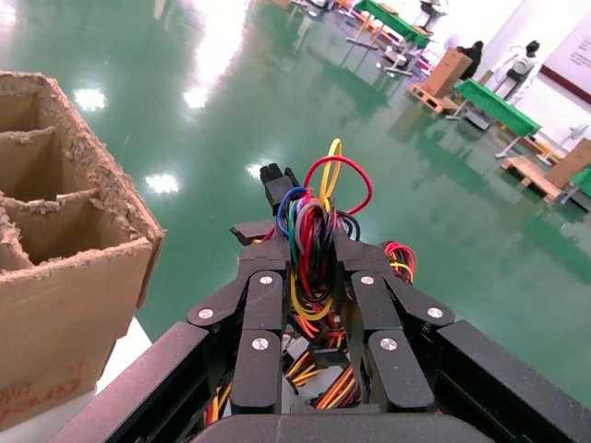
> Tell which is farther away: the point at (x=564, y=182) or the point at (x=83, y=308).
The point at (x=564, y=182).
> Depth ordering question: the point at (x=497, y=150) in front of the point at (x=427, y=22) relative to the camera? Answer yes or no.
Yes.
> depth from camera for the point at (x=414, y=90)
About 5.56m.
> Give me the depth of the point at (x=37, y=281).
About 0.27m.
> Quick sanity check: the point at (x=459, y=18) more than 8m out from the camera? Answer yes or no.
No.
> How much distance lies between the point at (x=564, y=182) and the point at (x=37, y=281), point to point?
About 5.36m.
